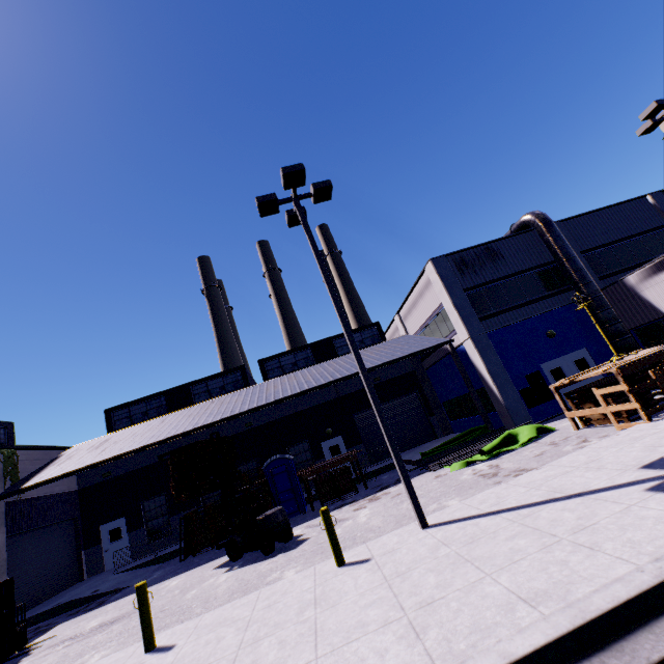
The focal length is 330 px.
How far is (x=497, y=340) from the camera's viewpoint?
1788 cm

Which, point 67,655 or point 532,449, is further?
point 532,449

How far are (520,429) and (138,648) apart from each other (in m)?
13.8

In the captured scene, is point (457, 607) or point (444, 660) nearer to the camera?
point (444, 660)

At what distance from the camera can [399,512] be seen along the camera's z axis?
1022cm

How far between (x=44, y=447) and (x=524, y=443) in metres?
25.0

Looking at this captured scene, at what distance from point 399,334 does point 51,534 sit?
84.3 ft

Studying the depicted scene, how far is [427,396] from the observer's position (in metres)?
23.8

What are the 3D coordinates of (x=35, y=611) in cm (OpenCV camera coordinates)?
(-1308, 1235, 1466)

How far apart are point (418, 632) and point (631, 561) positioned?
8.75ft

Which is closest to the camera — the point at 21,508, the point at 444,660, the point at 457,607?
the point at 444,660

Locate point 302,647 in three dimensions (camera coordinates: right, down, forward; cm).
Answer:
(-42, 448, 471)

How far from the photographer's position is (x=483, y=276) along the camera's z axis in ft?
62.9

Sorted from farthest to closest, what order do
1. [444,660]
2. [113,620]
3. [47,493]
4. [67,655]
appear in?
1. [47,493]
2. [113,620]
3. [67,655]
4. [444,660]

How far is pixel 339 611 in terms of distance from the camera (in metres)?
5.32

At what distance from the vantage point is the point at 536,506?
645 centimetres

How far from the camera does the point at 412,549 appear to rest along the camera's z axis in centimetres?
667

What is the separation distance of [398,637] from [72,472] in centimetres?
1772

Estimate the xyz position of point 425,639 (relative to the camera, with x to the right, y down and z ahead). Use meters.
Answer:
(1.11, 3.64, 3.93)

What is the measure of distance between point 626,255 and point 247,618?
26.2 m

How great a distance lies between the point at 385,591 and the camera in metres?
5.39

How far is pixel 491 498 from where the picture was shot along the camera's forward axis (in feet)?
25.9

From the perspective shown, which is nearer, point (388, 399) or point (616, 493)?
point (616, 493)
